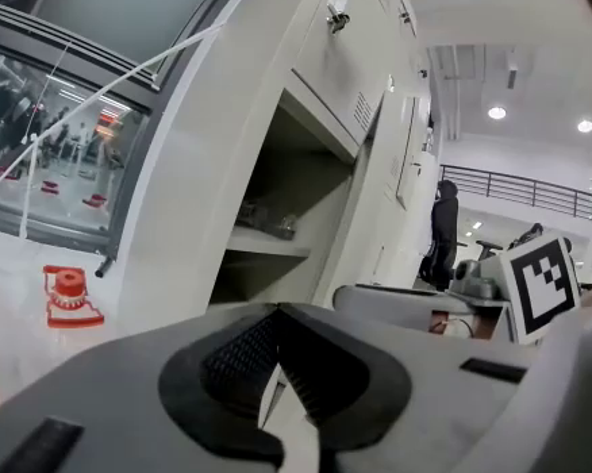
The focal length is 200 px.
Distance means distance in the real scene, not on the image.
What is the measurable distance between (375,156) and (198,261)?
445 millimetres

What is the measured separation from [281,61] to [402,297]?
282 millimetres

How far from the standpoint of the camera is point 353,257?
0.489m

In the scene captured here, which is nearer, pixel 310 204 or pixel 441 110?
pixel 310 204

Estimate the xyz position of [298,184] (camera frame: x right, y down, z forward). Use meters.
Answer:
(0.006, -0.136, 0.522)

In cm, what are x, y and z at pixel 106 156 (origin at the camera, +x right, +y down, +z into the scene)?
(-73.7, -28.5, 55.9)

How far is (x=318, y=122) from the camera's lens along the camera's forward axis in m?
0.279

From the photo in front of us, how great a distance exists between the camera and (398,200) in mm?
713

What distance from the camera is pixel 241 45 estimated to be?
0.863 ft

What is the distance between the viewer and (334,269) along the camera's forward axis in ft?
1.415

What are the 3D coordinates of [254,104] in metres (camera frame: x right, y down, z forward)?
(-0.044, -0.145, 0.192)

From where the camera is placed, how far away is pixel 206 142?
250 millimetres

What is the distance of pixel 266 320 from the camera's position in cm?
10.4

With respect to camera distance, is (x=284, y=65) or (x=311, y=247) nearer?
(x=284, y=65)

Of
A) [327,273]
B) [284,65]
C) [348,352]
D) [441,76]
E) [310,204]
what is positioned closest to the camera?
[348,352]

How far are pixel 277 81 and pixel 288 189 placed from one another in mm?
344

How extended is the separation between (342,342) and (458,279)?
0.174 metres

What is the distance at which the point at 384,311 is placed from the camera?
0.157 m

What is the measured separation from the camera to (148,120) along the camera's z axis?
1.922ft

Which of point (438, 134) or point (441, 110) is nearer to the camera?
point (441, 110)

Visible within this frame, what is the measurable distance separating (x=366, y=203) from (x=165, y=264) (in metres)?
0.423

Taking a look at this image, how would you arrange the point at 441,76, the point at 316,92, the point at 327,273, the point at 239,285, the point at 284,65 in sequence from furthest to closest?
1. the point at 441,76
2. the point at 239,285
3. the point at 327,273
4. the point at 316,92
5. the point at 284,65

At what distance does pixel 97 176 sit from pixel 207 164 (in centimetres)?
74.5
